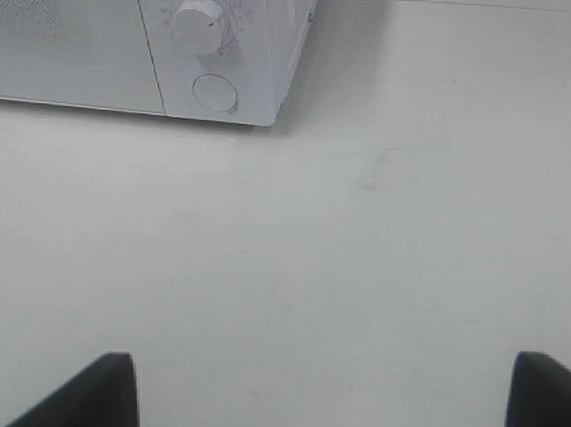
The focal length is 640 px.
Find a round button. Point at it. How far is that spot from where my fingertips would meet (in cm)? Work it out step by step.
Where the fingertips would meet: at (320, 399), depth: about 12.0 cm
Round button: at (213, 90), depth: about 51.0 cm
Ahead = object depth - fingertip depth = 51.0 - 12.0 = 39.0 cm
Right of the fingertips: about -8.4 cm
Down from the fingertips: about -14.2 cm
Straight-line distance = sqrt(ahead^2 + right^2 + down^2) = sqrt(39.0^2 + (-8.4)^2 + (-14.2)^2) = 42.3 cm
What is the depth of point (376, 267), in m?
0.446
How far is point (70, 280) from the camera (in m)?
0.442
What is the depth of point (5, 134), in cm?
54.6
